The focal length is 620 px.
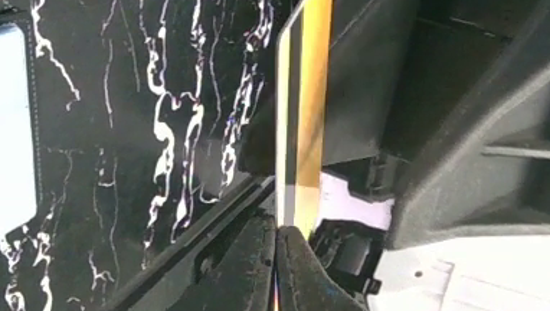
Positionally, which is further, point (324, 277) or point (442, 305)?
point (442, 305)

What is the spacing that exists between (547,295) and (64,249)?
370mm

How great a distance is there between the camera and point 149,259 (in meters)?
0.46

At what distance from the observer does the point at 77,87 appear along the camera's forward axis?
1.077ft

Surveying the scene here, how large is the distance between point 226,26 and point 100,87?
148mm

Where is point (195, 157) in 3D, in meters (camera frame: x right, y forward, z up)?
(-0.062, 0.484, -0.002)

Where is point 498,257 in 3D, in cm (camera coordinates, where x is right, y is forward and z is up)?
(18.5, 51.0, -8.4)

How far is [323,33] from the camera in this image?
0.511 ft

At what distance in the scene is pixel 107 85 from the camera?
1.160ft

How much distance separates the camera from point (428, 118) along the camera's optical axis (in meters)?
0.20

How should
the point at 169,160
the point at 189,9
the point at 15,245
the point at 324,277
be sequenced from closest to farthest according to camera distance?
the point at 324,277 → the point at 15,245 → the point at 189,9 → the point at 169,160

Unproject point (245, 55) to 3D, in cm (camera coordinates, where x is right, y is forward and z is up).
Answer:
(-2.4, 51.3, 8.2)

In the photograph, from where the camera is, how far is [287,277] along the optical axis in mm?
103

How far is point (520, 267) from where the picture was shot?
0.50m

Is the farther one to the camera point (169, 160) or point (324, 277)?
point (169, 160)

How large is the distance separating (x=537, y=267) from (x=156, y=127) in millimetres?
320

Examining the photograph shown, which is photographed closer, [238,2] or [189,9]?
[189,9]

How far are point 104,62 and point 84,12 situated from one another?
0.115 ft

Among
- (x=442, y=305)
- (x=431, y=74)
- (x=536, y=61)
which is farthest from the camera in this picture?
(x=442, y=305)

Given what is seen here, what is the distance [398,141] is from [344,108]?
0.093 feet

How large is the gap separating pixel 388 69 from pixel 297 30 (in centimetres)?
6.7

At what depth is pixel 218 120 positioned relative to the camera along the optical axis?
50.1cm

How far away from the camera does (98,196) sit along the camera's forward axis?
1.240ft
